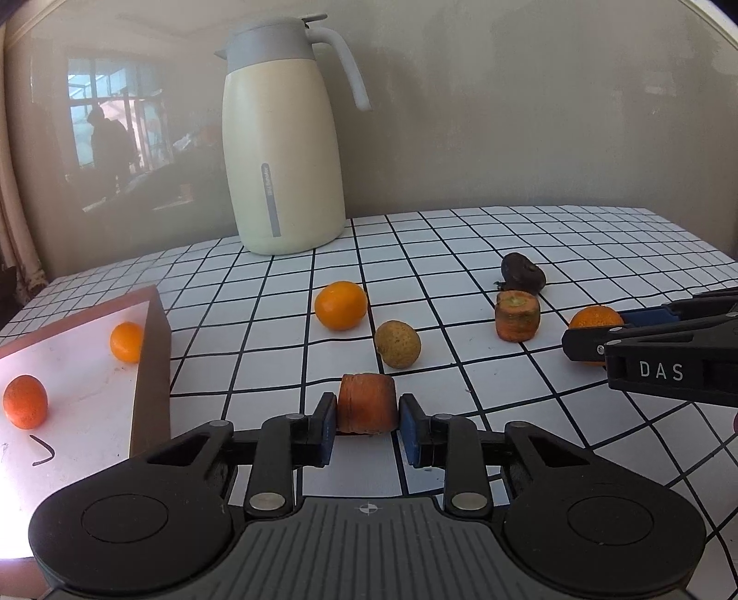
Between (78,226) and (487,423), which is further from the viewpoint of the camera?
(78,226)

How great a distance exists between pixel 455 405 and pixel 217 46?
0.531 m

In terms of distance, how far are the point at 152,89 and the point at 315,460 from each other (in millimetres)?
557

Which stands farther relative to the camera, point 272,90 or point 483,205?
point 483,205

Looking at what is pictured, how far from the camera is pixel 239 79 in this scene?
0.913 ft

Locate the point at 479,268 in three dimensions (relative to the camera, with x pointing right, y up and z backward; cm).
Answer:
(10.4, 4.8, -31.3)

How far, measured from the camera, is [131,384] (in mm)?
203

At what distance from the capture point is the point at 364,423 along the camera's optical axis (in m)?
0.143

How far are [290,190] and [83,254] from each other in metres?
0.466

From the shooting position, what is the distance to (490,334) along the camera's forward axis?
0.228 metres

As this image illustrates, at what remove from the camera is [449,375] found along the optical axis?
19.9 centimetres

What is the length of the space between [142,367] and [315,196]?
0.260 metres

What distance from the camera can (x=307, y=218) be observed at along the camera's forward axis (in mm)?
359

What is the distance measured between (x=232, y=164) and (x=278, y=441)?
1.116ft

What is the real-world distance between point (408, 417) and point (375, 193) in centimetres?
42.6

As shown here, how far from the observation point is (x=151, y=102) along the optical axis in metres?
0.366

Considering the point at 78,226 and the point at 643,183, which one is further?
the point at 643,183

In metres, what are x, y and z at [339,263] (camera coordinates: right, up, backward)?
(-0.030, 0.056, -0.347)

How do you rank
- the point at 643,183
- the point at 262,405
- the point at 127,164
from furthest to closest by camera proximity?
1. the point at 643,183
2. the point at 127,164
3. the point at 262,405

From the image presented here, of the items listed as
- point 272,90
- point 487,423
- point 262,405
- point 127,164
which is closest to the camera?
point 487,423

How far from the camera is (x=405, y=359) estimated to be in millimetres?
198

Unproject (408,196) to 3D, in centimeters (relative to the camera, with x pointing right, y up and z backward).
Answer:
(5.9, 18.2, -49.0)

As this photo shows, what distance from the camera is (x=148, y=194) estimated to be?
0.441 m
